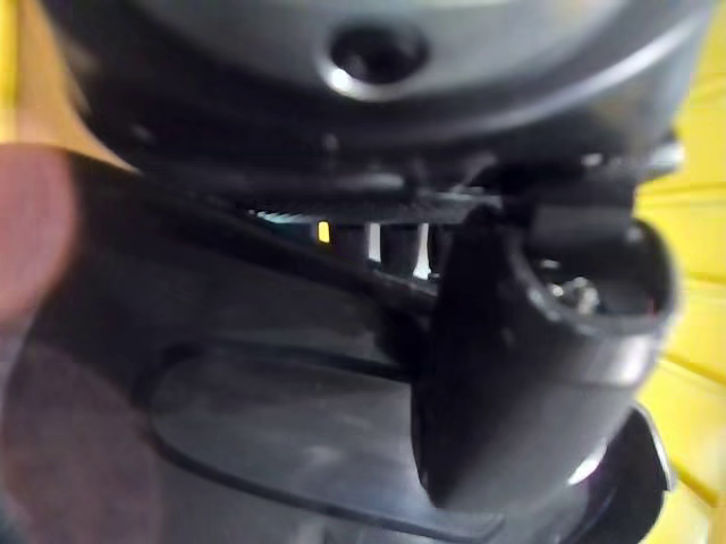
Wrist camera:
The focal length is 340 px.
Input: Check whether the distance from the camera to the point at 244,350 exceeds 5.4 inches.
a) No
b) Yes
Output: a
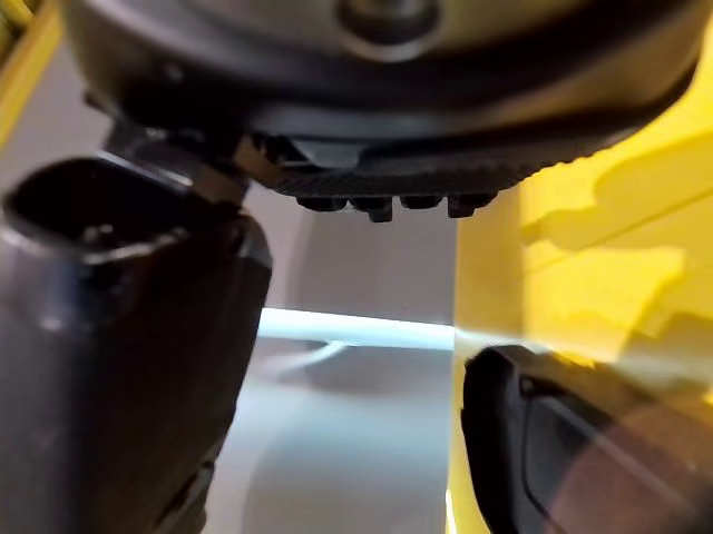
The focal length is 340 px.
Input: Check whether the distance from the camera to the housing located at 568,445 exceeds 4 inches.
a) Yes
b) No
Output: a
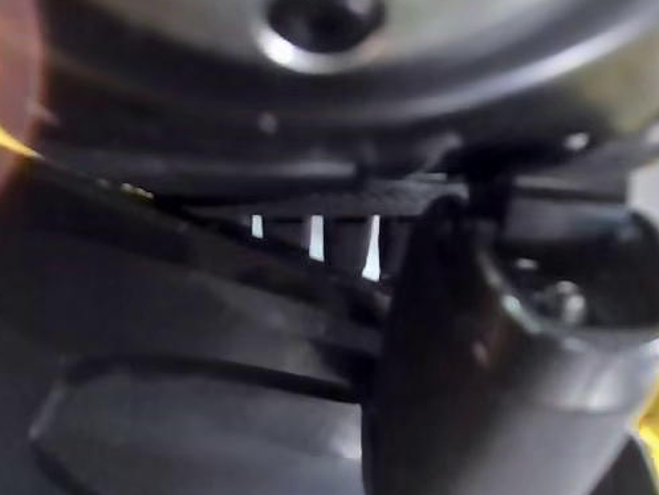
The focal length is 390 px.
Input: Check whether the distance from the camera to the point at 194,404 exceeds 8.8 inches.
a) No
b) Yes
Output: a
